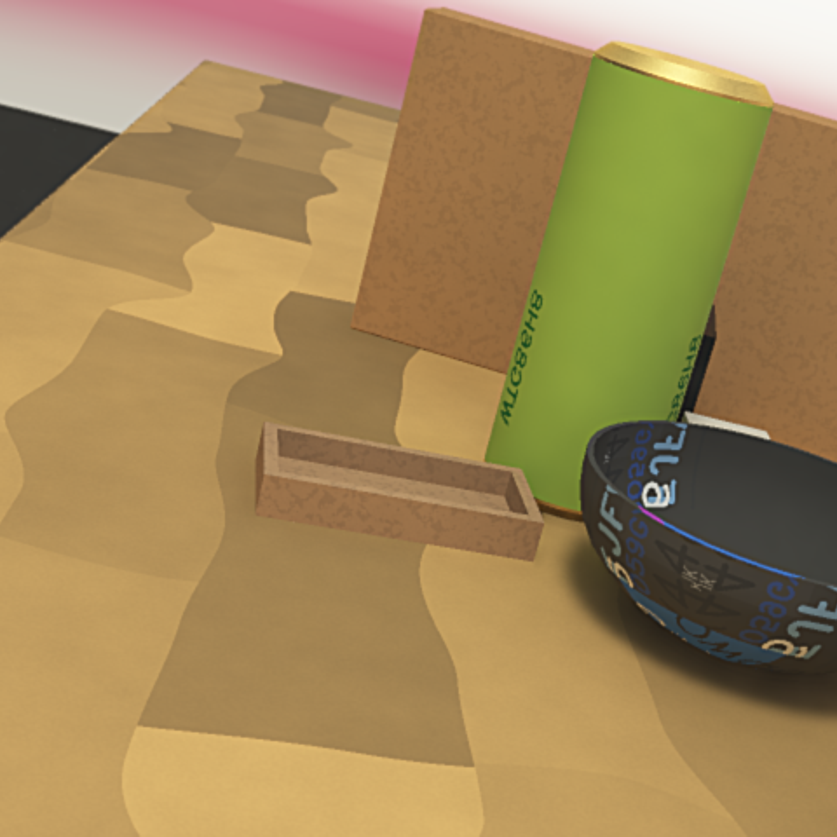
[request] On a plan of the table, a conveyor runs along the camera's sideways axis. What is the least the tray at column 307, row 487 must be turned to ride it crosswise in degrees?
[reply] approximately 80°
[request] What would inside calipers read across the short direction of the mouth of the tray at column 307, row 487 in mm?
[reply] approximately 31 mm
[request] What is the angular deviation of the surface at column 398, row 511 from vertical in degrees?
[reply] approximately 0°
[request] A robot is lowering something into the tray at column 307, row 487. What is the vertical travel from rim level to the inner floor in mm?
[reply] approximately 8 mm
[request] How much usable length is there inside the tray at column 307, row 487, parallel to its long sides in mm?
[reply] approximately 68 mm
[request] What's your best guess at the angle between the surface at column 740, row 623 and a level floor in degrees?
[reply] approximately 63°
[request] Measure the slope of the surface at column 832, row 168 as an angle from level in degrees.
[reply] approximately 90°
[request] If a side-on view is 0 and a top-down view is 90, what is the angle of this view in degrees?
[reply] approximately 19°
